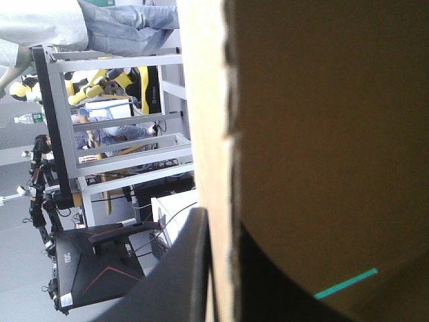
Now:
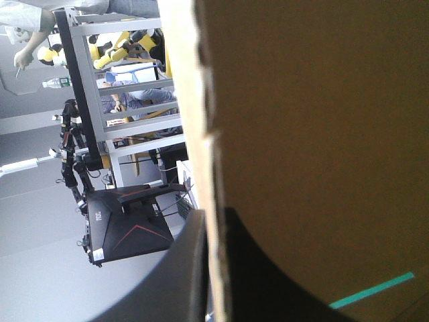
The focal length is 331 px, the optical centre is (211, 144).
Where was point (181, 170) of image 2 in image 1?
[156, 207]
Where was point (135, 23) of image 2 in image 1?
[112, 61]
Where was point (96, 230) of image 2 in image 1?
[64, 273]
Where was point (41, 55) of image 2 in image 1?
[14, 90]
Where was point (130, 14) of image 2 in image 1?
[107, 52]
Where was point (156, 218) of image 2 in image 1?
[129, 259]
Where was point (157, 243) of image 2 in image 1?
[130, 286]
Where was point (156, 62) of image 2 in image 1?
[132, 98]
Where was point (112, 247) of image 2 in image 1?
[82, 292]
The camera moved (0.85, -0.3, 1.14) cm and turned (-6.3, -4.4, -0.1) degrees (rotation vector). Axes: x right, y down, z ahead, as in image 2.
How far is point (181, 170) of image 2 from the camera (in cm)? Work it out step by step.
Same point in image 1: (156, 207)
Lens distortion: small
Corrected for the turn = (156, 207) rotated by (6.3, 4.4, 0.1) degrees = (182, 169)
Shift in x = 182 − 181 = 1 px, too small to triangulate
Depth by eye ≈ 197.5 cm
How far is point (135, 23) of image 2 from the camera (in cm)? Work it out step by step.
Same point in image 1: (112, 61)
Lens distortion: small
Corrected for the turn = (112, 61) rotated by (6.3, 4.4, 0.1) degrees = (136, 23)
Shift in x = 136 − 135 = 1 px, too small to triangulate
Depth by eye ≈ 174.8 cm
